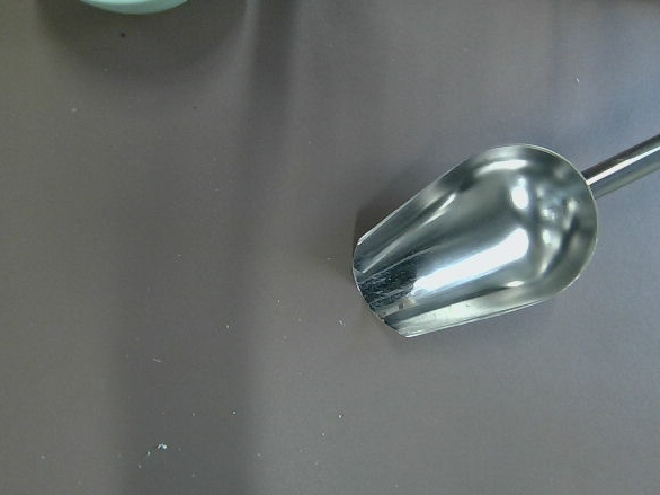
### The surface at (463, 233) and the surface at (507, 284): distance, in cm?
4.2 centimeters

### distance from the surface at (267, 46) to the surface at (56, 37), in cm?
13.6 centimeters

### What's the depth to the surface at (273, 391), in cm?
34.7 centimeters

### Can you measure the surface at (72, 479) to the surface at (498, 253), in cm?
31.5 centimeters

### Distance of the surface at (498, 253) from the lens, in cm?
32.5 centimeters

